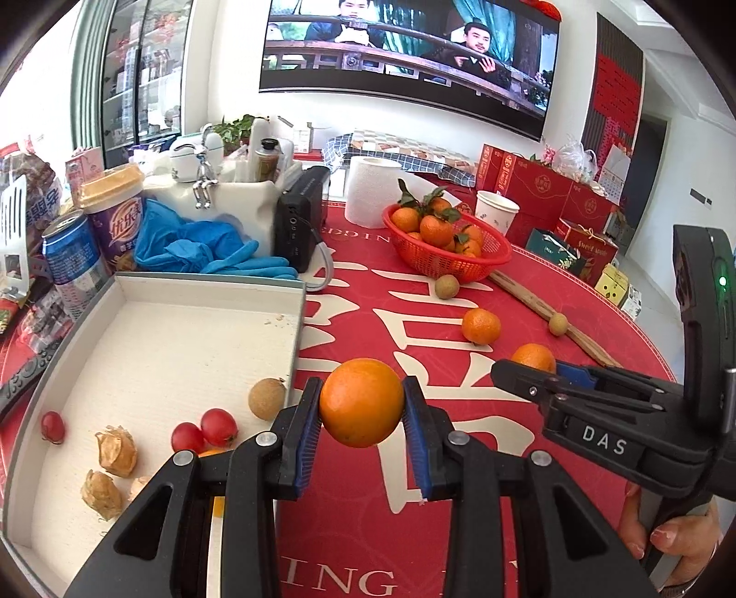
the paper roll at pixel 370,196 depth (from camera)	38.6 centimeters
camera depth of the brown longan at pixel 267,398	15.7 centimeters
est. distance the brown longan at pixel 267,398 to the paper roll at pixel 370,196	32.6 centimeters
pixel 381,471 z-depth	15.6 centimeters
